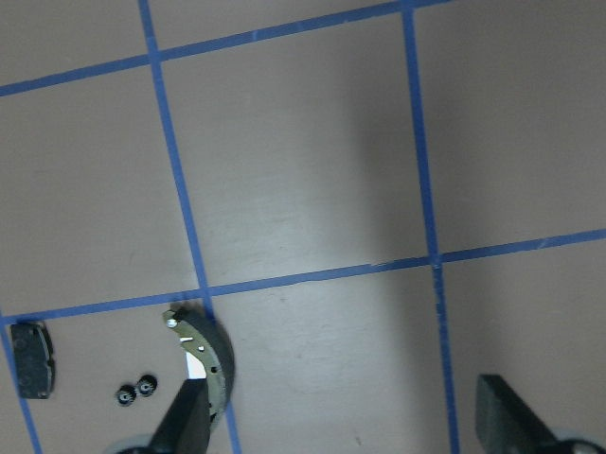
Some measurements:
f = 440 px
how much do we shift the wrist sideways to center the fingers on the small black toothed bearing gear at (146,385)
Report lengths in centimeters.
19.0 cm to the left
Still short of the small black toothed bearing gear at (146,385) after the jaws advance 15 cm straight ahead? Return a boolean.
True
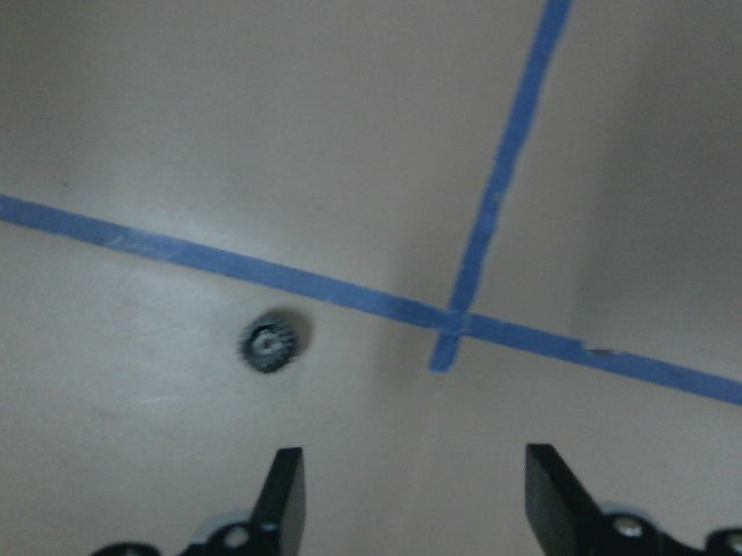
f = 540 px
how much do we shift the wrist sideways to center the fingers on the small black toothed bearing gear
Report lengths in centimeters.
5.5 cm to the left
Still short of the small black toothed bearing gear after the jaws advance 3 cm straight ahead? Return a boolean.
True
